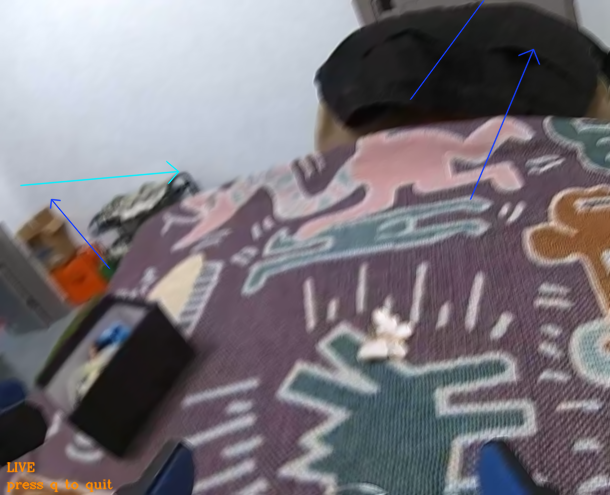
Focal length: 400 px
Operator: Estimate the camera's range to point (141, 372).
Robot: About 27.8 centimetres
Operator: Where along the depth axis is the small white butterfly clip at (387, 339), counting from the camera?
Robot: About 24.6 centimetres
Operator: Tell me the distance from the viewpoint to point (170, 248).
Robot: About 52.7 centimetres
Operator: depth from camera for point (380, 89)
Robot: About 59.2 centimetres
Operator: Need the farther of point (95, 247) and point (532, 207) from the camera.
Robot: Point (95, 247)
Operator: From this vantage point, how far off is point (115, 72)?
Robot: About 168.1 centimetres
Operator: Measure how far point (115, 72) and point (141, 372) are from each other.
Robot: About 189.7 centimetres
